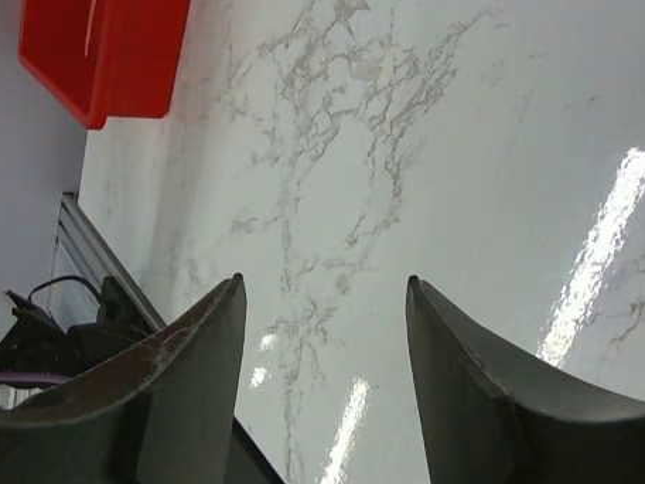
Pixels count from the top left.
The 3D distance between the spot at pixel (287, 346) and the spot at pixel (324, 184) comes to 124 millimetres.
The picture puts the spot at pixel (507, 242) at a depth of 272 millimetres.
The camera is separated from the spot at pixel (286, 60) by 400 millimetres.
The spot at pixel (324, 184) is at a depth of 374 millimetres.
The camera sees the spot at pixel (75, 385) at a depth of 83 millimetres.
The spot at pixel (286, 340) has a depth from the camera of 413 millimetres.
